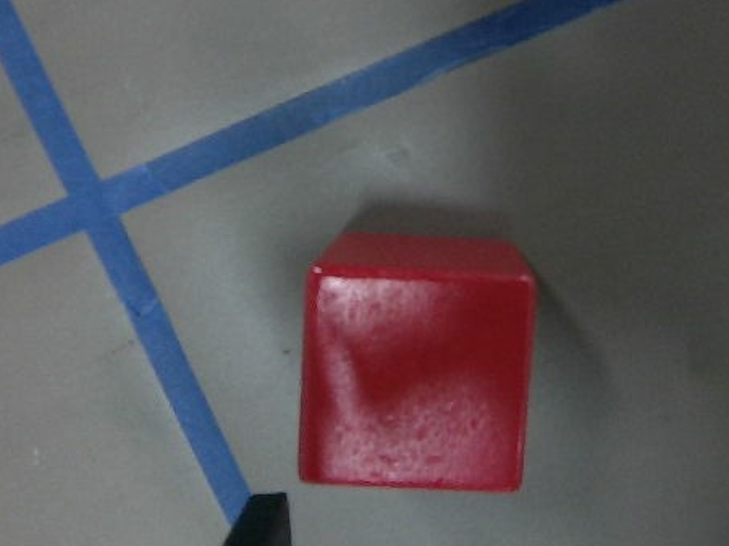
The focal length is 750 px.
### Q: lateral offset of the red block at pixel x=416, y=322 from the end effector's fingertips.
Looks like 21 mm left.

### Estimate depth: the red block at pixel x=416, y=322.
The depth is 159 mm.

